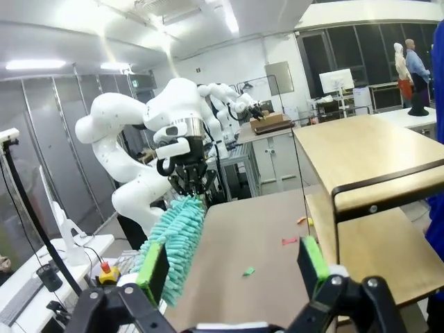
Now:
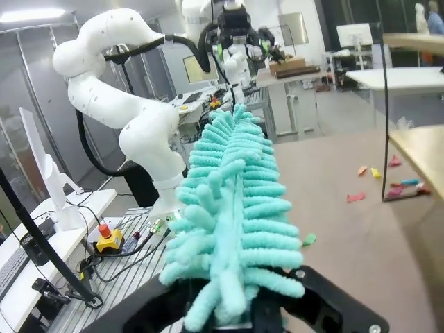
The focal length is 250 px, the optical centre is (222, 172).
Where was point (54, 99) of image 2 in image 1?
[54, 145]
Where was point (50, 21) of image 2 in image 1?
[52, 72]
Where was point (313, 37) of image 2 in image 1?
[299, 84]
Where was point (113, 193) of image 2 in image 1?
[111, 238]
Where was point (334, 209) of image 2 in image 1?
[271, 250]
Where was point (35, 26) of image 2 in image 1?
[38, 74]
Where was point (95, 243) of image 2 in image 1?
[97, 276]
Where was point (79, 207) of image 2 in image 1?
[84, 247]
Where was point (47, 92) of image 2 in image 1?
[48, 139]
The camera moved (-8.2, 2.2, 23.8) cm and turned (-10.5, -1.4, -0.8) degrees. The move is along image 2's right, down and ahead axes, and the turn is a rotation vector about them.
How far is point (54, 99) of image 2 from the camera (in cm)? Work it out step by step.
Same point in image 1: (54, 145)
Lens distortion: too large to triangulate
Depth ≈ 263.4 cm
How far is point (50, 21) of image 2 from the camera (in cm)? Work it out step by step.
Same point in image 1: (52, 72)
Lens distortion: too large to triangulate
Depth ≈ 231.5 cm
